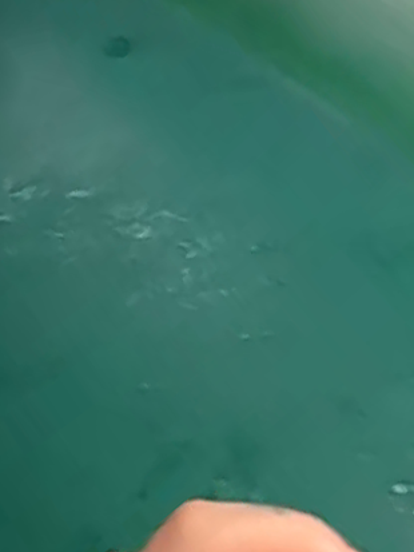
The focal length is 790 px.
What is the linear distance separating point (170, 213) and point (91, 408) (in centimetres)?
9.6

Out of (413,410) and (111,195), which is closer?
(413,410)

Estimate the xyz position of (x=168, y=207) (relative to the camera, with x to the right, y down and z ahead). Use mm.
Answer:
(-18, -32, 370)

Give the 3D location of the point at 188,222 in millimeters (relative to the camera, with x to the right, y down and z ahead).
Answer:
(-8, -25, 365)

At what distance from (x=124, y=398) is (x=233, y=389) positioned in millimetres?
46

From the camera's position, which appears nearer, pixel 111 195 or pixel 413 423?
pixel 413 423

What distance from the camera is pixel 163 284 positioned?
0.35 meters

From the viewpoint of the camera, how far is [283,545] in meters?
0.17

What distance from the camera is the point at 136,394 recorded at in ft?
1.10

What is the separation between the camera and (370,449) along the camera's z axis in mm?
328

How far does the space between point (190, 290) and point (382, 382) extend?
0.09m

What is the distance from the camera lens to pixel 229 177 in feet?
1.23

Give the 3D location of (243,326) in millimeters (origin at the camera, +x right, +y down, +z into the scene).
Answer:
(16, 22, 348)

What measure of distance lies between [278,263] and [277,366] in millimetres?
46

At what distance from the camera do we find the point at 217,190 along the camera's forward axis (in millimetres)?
371

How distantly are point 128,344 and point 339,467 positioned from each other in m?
0.10

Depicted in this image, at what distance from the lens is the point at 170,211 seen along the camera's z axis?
0.37 m

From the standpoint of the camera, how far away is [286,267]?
35.7 cm

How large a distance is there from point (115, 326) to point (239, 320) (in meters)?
0.05

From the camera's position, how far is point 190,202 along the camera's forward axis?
370 millimetres
